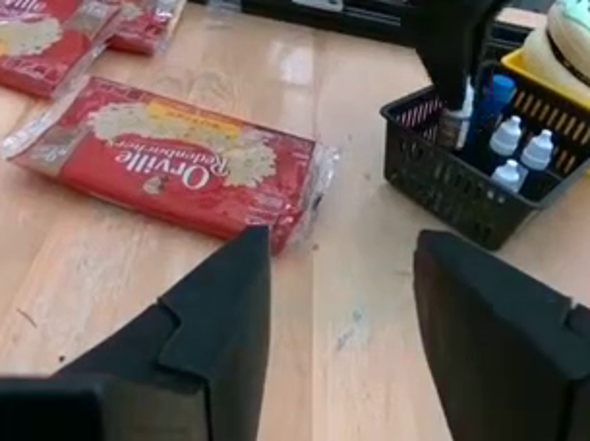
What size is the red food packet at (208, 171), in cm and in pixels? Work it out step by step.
Real size ≈ 18.1 cm
Edges: (35, 120), (317, 204)
Size in the image = √((317 - 35)² + (204 - 120)²) = 294 px
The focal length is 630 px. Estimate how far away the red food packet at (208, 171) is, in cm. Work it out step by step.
Distance from the camera = focal length × real size / size in the image = 630 × 18.1 / 294 = 38.8 cm
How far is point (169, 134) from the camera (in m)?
0.380
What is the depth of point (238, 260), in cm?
8.9
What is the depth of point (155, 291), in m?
0.305
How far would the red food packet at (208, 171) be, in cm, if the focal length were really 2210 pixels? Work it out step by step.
Distance from the camera = focal length × real size / size in the image = 2210 × 18.1 / 294 = 136.1 cm
